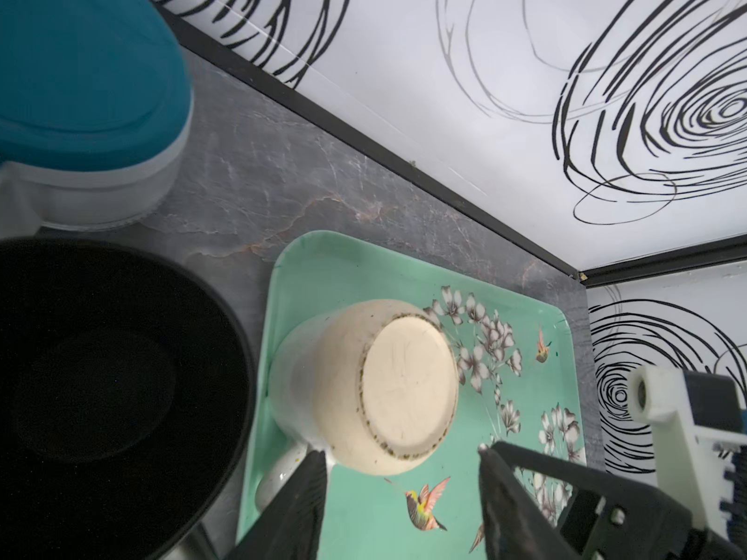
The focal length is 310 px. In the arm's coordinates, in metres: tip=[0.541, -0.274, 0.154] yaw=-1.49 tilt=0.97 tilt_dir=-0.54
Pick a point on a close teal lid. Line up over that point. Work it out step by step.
Close teal lid: at (55, 73)
Going straight down, the gripper lands at: (260, 424)
Gap right in the image: about -0.101 m
Gap up in the image: about 0.119 m
Image right, in the arm's axes = (cos(yaw), sin(yaw)) = (cos(-1.49), sin(-1.49)) = (0.081, -0.997)
Image up, in the arm's axes = (-sin(yaw), cos(yaw)) = (0.997, 0.081)
Move = gap right * image right + gap up * image up = -0.101 * (0.081, -0.997) + 0.119 * (0.997, 0.081) = (0.110, 0.110) m
Target = tip + move = (0.541, -0.274) + (0.110, 0.110) = (0.651, -0.164) m
Distance to move = sqrt(0.110^2 + 0.110^2) = 0.156 m
Already lined up (within 0.02 m)? 0.156 >= 0.02, so no
